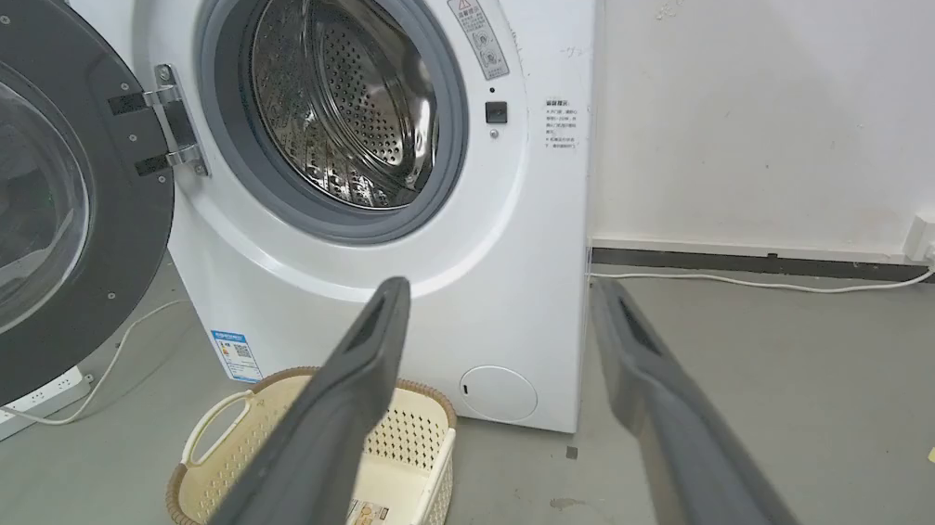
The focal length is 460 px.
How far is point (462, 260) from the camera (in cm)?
56.1
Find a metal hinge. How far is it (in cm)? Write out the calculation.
Pixel: (162, 98)
Edges: (154, 69), (186, 164)
Apparent span = √((186 - 154)² + (164 - 69)²) = 100 px
Actual span ≈ 11.6 cm
Depth = focal length · actual span / apparent span = 460 · 11.6 / 100 = 53.4 cm
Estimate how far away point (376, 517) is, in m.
0.590
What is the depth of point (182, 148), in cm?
57.5
